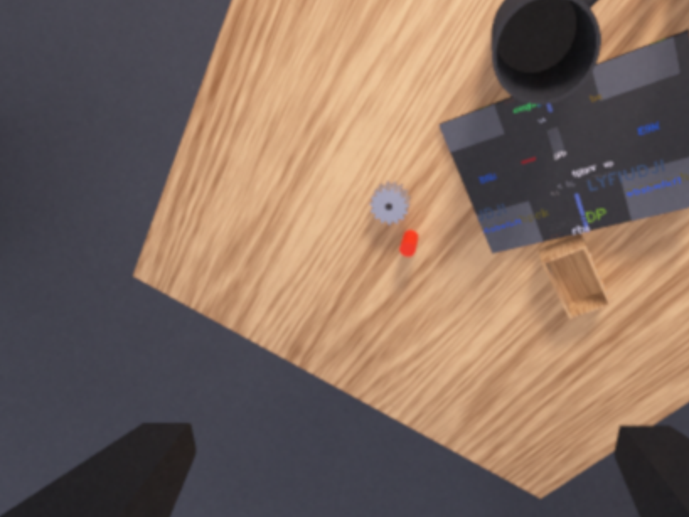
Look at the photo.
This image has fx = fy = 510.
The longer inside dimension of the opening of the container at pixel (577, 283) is 0.076 m.
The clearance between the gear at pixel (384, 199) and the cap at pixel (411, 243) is 0.021 m.
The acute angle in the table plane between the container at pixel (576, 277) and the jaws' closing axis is 60°.
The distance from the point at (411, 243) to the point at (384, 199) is 0.056 m.
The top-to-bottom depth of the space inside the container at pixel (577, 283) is 0.025 m.
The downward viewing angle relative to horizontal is 56°.
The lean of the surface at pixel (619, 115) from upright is 82°.
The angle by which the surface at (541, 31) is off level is 0°.
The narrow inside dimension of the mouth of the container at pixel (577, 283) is 0.041 m.
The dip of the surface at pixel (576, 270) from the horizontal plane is 0°.
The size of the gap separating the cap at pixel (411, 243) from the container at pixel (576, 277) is 0.134 m.
